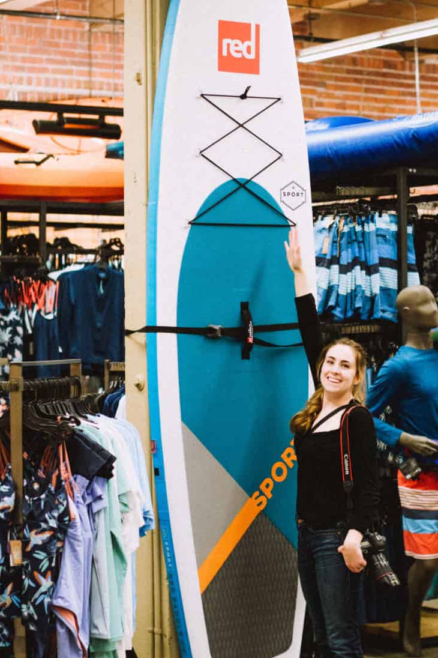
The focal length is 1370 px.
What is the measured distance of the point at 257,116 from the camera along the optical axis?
209 inches

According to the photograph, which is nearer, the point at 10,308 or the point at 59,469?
the point at 59,469

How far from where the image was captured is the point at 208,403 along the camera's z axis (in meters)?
5.13

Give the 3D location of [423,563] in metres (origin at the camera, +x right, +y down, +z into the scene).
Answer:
(0.90, 1.03, 6.04)

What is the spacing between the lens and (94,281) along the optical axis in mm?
8687

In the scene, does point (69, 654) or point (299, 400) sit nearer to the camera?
point (69, 654)

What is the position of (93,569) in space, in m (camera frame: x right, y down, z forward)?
(-0.37, 0.72, 4.15)

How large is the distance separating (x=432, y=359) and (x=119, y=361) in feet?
11.0

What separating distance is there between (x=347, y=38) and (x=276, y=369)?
8155 millimetres

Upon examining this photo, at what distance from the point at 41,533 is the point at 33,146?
820 cm

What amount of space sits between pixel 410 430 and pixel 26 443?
2.19 m

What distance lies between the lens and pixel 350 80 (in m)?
13.4

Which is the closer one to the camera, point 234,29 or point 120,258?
point 234,29

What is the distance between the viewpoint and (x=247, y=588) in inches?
204

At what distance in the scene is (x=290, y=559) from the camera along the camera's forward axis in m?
5.29

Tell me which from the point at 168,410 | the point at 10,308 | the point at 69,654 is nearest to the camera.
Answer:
the point at 69,654

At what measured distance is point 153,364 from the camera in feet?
16.6

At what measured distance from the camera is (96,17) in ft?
38.5

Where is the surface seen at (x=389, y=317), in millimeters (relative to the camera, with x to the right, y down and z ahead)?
(816, -53, 6537)

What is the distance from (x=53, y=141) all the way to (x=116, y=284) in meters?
3.36

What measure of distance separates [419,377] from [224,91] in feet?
5.05

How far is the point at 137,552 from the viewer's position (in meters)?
5.21

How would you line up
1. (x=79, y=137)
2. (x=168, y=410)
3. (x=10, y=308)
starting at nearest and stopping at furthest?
(x=168, y=410) → (x=10, y=308) → (x=79, y=137)
